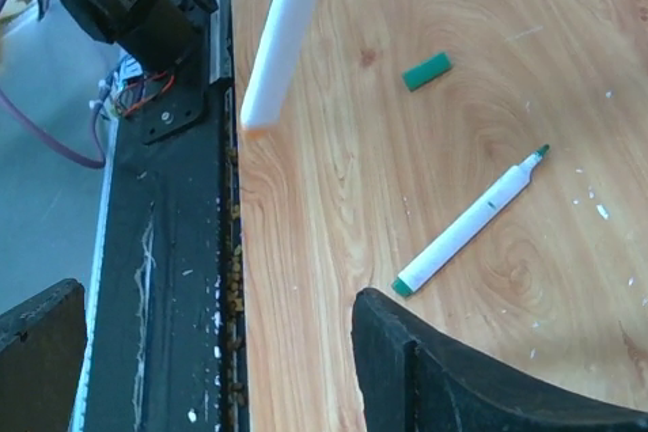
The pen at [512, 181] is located 224 mm from the end effector's fingertips.
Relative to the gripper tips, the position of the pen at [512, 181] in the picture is higher.
